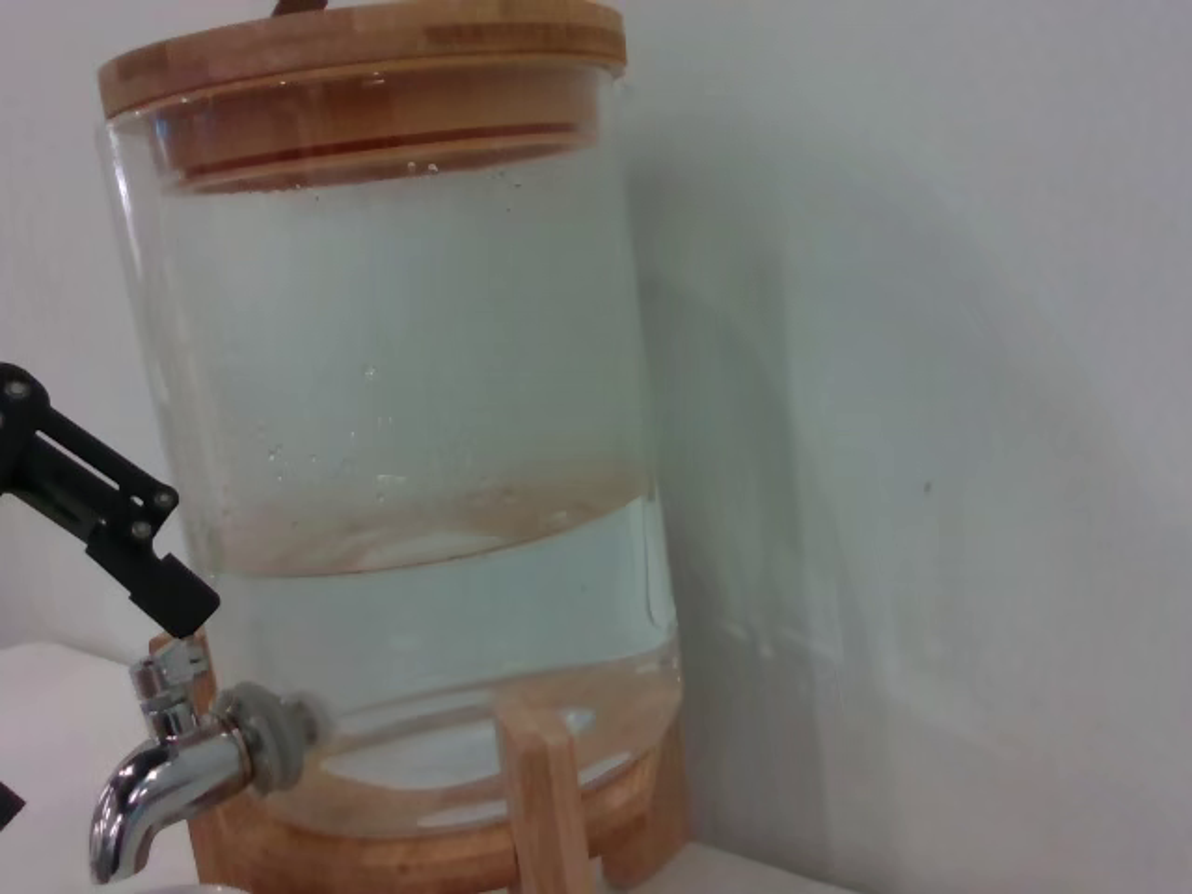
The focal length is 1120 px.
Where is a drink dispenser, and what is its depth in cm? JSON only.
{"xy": [369, 196], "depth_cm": 29.1}
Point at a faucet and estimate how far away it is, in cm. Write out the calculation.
Pixel: (200, 758)
Edges: (132, 666), (209, 807)
Apparent size = √((209 − 132)² + (807 − 666)²) = 161 px
Physical size ≈ 4.4 cm
Depth = focal length × physical size ÷ apparent size = 1120 × 4.4 ÷ 161 = 30.6 cm
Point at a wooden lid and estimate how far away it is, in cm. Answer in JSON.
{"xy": [416, 32], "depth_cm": 27.4}
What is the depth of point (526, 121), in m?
0.30
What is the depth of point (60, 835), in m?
0.58
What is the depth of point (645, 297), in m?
0.45
